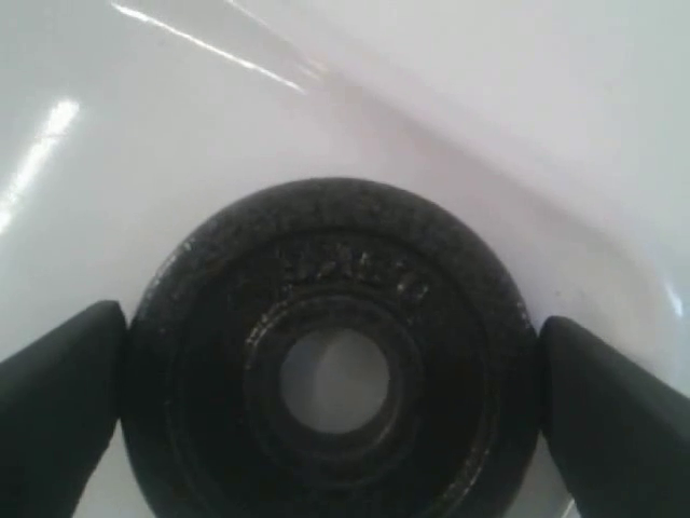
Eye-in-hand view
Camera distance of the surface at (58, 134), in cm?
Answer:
Around 14 centimetres
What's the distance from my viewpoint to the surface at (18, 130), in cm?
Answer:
Around 14 centimetres
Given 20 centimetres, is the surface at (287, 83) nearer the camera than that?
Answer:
Yes
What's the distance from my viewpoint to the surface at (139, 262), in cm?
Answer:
Around 14 centimetres
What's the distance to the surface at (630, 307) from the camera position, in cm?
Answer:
Around 13 centimetres
